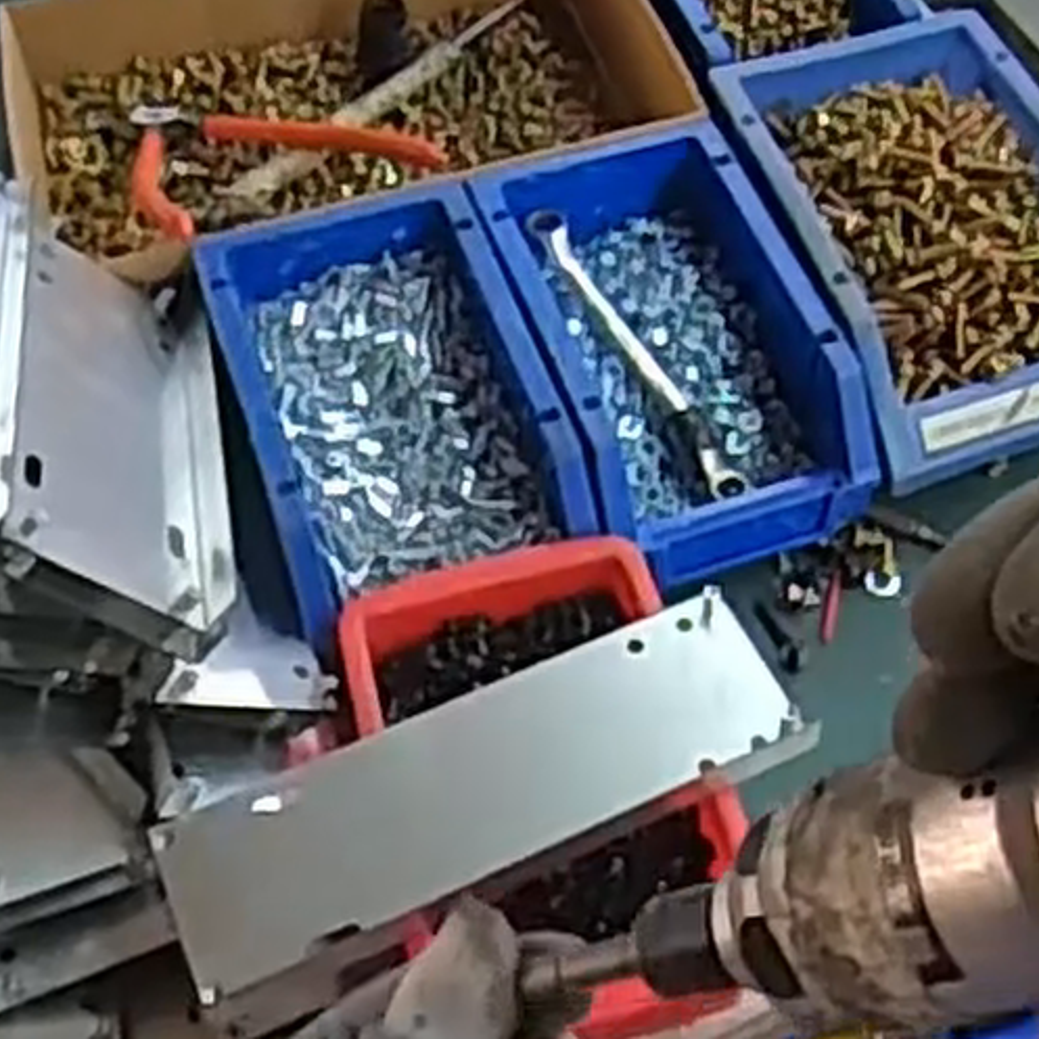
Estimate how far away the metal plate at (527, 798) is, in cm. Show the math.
Edges: (183, 946), (762, 658)
True size ≈ 18.7 cm
Size in pixels = sqrt((762 - 183)^2 + (946 - 658)^2) = 647 px
Focal length ≈ 1600 px
Distance from the camera = focal length * true size / size in pixels = 1600 * 18.7 / 647 = 46.2 cm
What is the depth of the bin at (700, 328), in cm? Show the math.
Edges: (609, 141), (774, 556)
True size ≈ 16.5 cm
Size in pixels = sqrt((774 - 609)^2 + (556 - 141)^2) = 447 px
Distance from the camera = focal length * true size / size in pixels = 1600 * 16.5 / 447 = 59.1 cm
